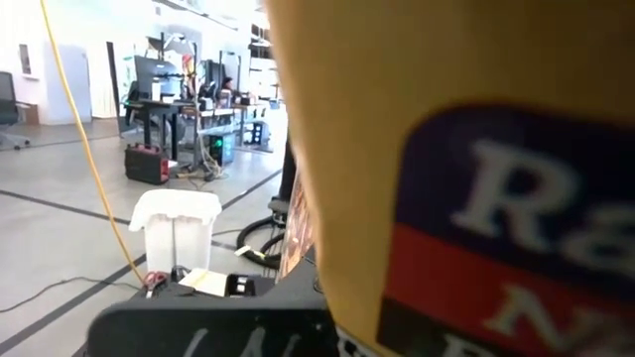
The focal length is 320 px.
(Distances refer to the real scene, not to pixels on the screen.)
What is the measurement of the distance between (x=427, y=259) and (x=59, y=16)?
6571mm

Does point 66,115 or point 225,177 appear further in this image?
point 66,115

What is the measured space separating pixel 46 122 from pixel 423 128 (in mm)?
6720

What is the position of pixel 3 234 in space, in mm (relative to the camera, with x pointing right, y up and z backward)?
(-2339, -390, -2351)

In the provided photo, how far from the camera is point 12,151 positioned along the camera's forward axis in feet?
13.352

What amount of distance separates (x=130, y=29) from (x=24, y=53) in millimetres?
1618

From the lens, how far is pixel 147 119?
3.688 m

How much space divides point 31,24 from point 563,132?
22.409 ft

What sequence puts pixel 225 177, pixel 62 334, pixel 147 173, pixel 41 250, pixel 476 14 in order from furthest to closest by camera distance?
1. pixel 225 177
2. pixel 147 173
3. pixel 41 250
4. pixel 62 334
5. pixel 476 14

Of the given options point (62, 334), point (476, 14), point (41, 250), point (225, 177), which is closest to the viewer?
point (476, 14)

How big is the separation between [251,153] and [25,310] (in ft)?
12.853

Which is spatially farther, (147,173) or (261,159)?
(261,159)

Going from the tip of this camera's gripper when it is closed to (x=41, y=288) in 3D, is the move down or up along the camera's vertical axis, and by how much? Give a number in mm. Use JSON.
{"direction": "down", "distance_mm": 615}

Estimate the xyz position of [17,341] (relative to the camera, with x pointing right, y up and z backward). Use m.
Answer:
(-1.458, -0.770, -1.537)

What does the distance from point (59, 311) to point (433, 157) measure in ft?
7.671

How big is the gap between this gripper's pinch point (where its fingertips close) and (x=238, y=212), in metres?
3.228

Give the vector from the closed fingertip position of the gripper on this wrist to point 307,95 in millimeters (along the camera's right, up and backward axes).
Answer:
(-12, 33, 57)

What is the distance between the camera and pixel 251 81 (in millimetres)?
5186

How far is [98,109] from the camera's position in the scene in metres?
5.255

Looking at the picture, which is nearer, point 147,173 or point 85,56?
point 147,173

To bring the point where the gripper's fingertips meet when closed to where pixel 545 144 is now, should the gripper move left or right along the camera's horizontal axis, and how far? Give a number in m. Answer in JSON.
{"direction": "right", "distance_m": 0.018}

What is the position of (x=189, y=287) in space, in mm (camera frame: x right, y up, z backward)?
(-314, -253, -766)

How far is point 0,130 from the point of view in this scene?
4.495 meters

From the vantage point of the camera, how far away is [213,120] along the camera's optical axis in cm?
462.9

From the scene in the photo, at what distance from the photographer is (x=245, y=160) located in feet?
16.542

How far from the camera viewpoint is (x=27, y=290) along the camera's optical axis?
1858mm

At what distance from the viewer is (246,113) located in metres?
5.284
